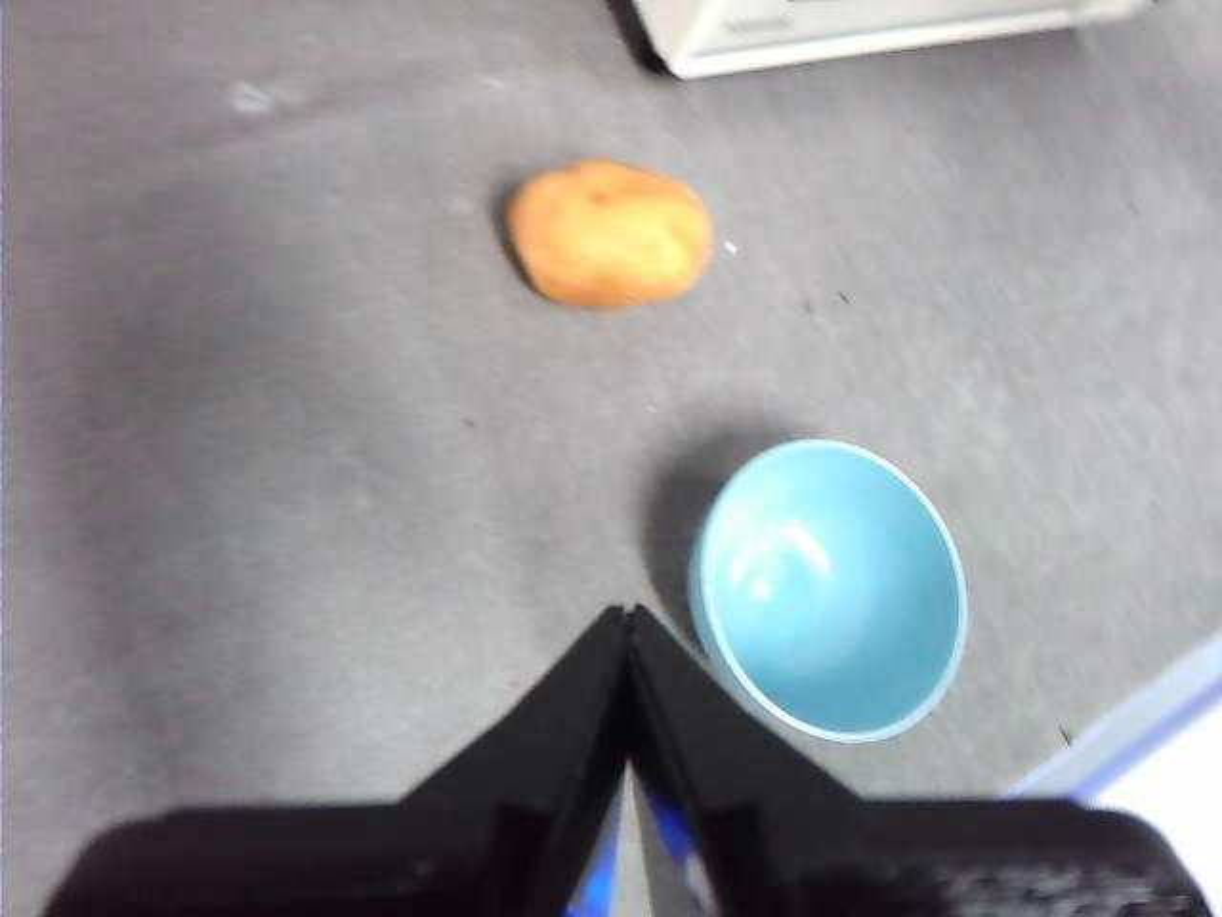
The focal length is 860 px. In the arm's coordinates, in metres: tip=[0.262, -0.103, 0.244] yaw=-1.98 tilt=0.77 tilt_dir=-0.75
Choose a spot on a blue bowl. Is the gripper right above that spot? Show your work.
Blue bowl: pixel (829, 597)
Spot straight below the gripper: (441, 740)
Error right in the image ~ 0.169 m
Error up in the image ~ 0.063 m
Image right, in the arm's axes = (cos(yaw), sin(yaw)) = (cos(-1.98), sin(-1.98)) = (-0.398, -0.917)
Image up, in the arm's axes = (-sin(yaw), cos(yaw)) = (0.917, -0.398)
Move = error right * image right + error up * image up = 0.169 * (-0.398, -0.917) + 0.063 * (0.917, -0.398) = (-0.009, -0.180) m
Target = tip + move = (0.262, -0.103) + (-0.009, -0.180) = (0.253, -0.283) m
Distance to move = sqrt((-0.009)**2 + (-0.180)**2) = 0.180 m
Lined up (within 0.02 m)? 0.180 >= 0.02, so no
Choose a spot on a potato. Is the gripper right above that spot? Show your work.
Potato: pixel (608, 234)
Spot straight below the gripper: (441, 740)
Error right in the image ~ 0.049 m
Error up in the image ~ 0.201 m
Image right, in the arm's axes = (cos(yaw), sin(yaw)) = (cos(-1.98), sin(-1.98)) = (-0.398, -0.917)
Image up, in the arm's axes = (-sin(yaw), cos(yaw)) = (0.917, -0.398)
Move = error right * image right + error up * image up = 0.049 * (-0.398, -0.917) + 0.201 * (0.917, -0.398) = (0.165, -0.125) m
Target = tip + move = (0.262, -0.103) + (0.165, -0.125) = (0.427, -0.228) m
Distance to move = sqrt(0.165**2 + (-0.125)**2) = 0.207 m
Lined up (within 0.02 m)? 0.207 >= 0.02, so no
